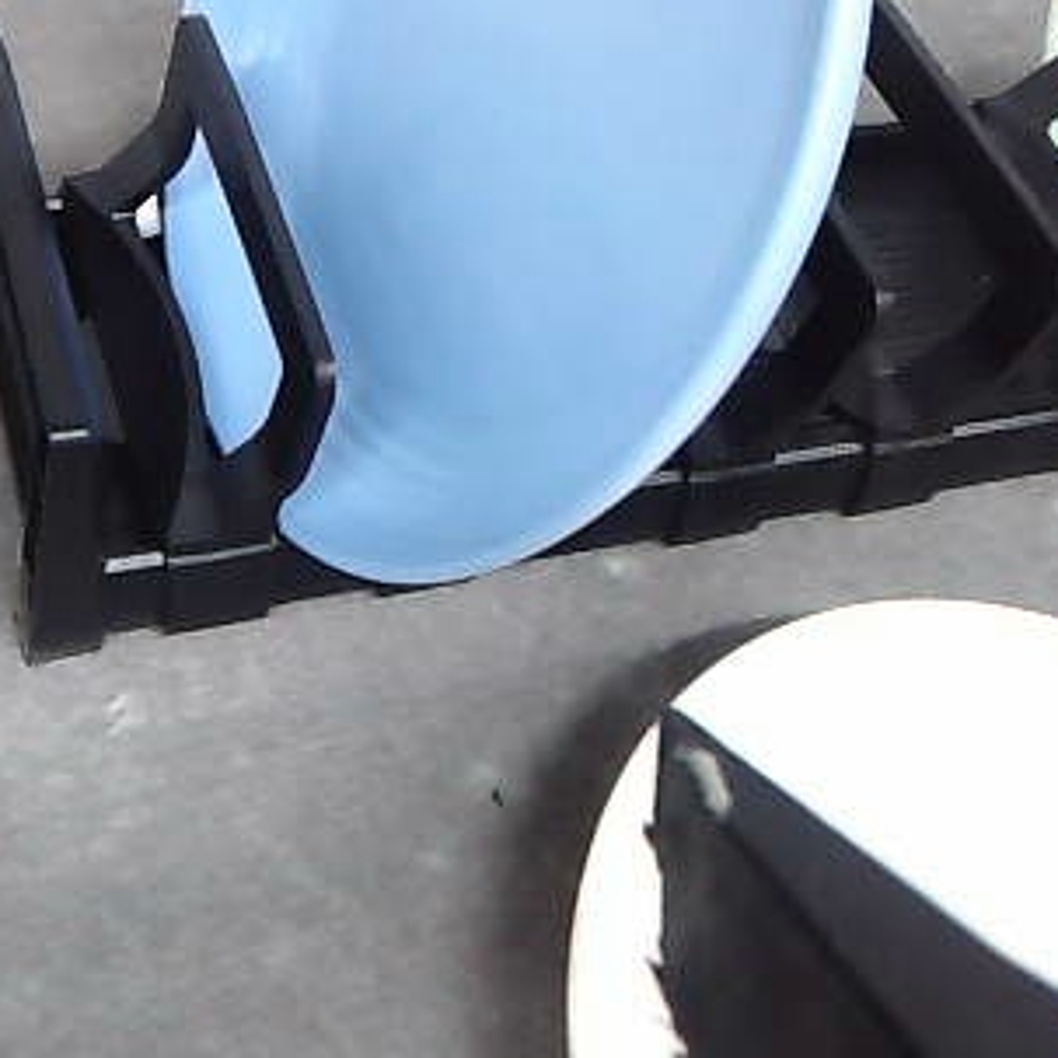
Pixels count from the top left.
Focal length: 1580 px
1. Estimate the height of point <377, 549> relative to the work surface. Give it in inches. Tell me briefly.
It's 1.7 in up.
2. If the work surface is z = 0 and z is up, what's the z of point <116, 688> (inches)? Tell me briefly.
It's 0.0 in up.
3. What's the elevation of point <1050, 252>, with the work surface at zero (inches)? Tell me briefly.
Its height is 3.0 in.
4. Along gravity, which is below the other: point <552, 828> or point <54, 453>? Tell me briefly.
Point <552, 828> is lower.
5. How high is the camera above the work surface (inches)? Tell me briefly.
It's 12.2 in up.
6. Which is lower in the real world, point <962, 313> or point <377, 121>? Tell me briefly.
It's point <962, 313>.
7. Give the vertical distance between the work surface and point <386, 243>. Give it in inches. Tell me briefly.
It's 2.0 in up.
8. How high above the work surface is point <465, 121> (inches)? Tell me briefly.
It's 3.3 in up.
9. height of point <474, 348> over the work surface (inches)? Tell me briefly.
Its height is 2.4 in.
